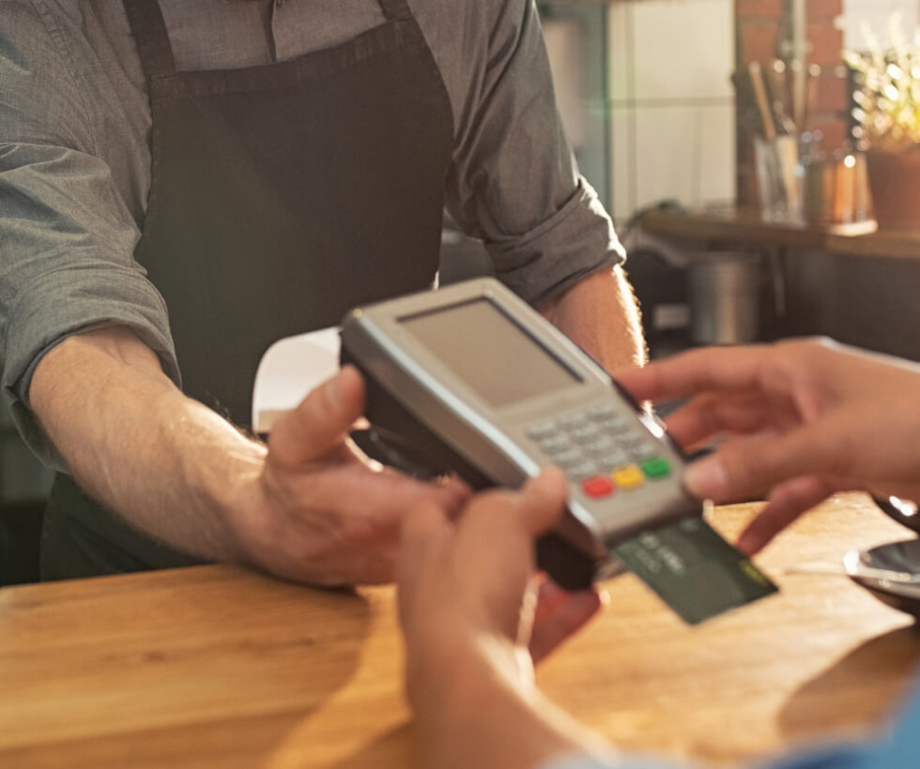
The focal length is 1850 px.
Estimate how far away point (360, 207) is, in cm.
139.6
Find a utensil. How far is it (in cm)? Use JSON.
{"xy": [761, 99], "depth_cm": 240.5}
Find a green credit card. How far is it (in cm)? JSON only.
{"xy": [694, 570], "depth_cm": 85.2}
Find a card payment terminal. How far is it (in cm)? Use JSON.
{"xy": [513, 416], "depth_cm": 89.3}
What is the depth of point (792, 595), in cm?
95.6
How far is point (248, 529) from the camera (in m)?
0.995
